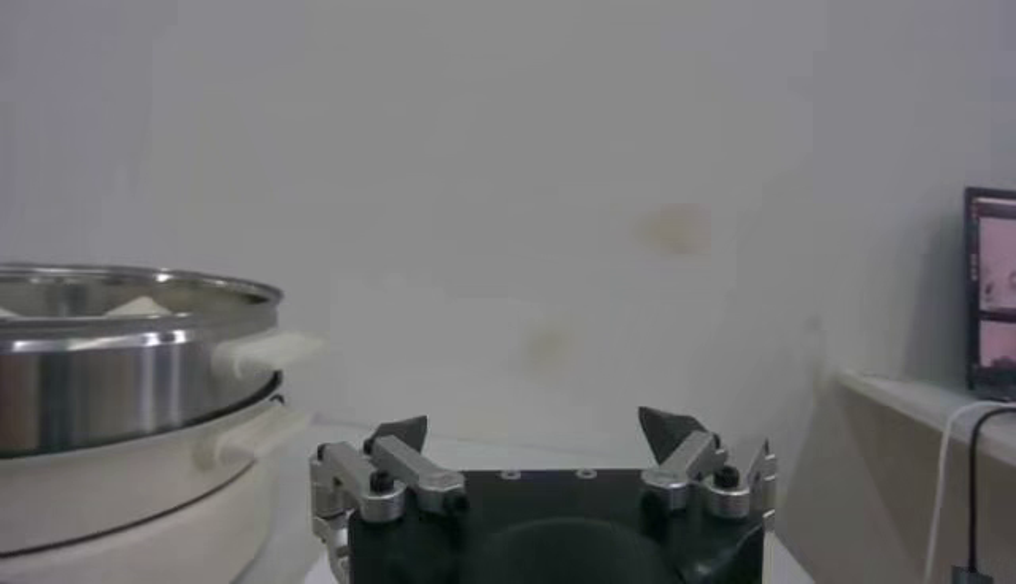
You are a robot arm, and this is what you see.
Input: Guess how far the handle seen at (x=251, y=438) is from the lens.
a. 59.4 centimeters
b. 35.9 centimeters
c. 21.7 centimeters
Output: b.
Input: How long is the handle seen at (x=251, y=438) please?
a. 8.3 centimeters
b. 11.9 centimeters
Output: a.
